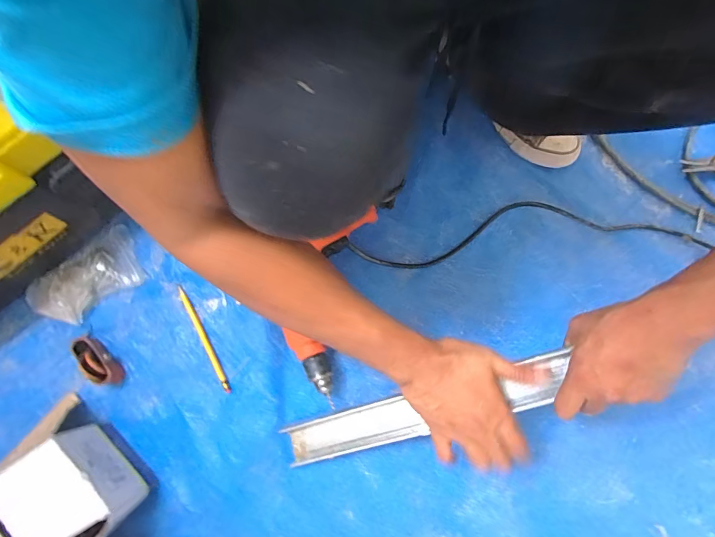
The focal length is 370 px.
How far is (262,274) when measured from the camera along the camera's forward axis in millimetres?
309

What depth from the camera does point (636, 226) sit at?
588 mm

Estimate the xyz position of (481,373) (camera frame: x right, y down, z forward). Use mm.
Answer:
(133, 112, 399)

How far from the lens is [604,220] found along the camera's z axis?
595mm

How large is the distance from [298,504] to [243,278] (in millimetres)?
341

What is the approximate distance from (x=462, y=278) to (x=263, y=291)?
0.340 metres

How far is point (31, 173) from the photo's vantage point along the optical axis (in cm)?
40.8

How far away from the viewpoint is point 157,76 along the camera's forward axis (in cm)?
18.9

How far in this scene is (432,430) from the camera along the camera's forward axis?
41.3 centimetres

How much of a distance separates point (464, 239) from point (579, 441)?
0.316m

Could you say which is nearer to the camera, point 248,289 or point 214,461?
point 248,289

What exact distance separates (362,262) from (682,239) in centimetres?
49.9

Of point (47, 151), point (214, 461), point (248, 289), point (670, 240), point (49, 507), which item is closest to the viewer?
point (248, 289)

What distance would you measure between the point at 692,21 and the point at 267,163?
31.2cm

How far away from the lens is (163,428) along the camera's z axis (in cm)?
49.8

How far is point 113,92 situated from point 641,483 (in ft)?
2.268

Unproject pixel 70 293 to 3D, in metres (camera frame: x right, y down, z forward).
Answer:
(-0.390, 0.034, 0.515)

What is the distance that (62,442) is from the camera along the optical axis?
1.354ft

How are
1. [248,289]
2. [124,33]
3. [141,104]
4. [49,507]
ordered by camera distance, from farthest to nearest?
1. [49,507]
2. [248,289]
3. [141,104]
4. [124,33]

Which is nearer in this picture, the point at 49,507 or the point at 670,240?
the point at 49,507

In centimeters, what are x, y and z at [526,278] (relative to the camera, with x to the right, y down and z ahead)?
(25.6, 1.5, 56.1)

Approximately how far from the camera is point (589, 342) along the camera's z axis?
373 mm

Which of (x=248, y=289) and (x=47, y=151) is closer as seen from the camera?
(x=248, y=289)
